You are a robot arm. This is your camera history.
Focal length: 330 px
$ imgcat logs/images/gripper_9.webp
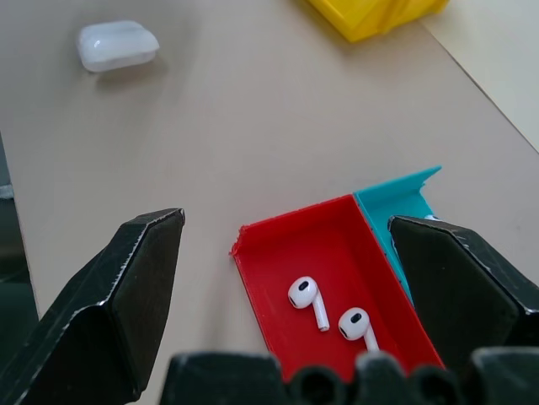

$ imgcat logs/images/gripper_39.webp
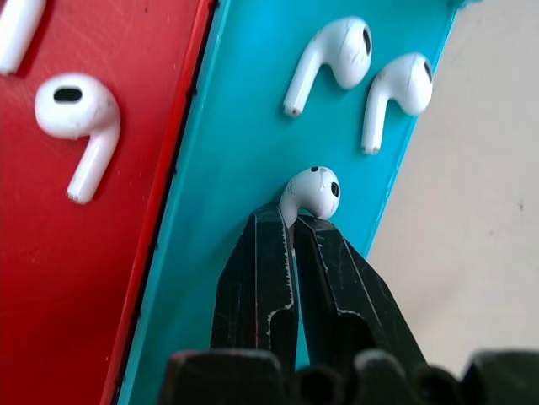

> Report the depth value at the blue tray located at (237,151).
9.3 centimeters
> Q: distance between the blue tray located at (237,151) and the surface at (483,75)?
10.1 centimeters
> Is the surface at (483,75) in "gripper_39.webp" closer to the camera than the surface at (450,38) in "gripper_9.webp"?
yep
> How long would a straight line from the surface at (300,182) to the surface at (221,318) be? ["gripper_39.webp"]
4.5 centimeters
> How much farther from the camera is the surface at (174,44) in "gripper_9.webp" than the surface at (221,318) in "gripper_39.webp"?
19.9 centimeters
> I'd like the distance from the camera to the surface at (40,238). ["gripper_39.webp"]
8.5 centimeters
